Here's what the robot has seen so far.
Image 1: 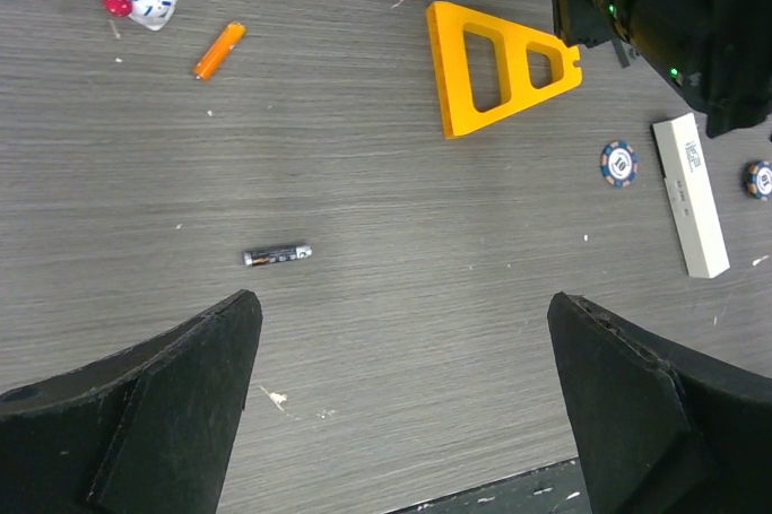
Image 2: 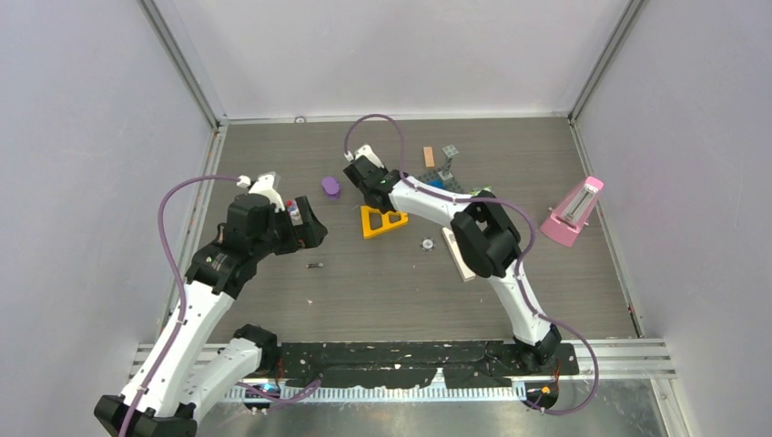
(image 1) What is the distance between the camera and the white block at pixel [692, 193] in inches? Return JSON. {"answer_in": 17.2}
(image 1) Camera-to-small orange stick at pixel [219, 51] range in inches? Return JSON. {"answer_in": 11.7}
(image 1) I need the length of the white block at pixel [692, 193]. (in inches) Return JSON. {"answer_in": 5.9}
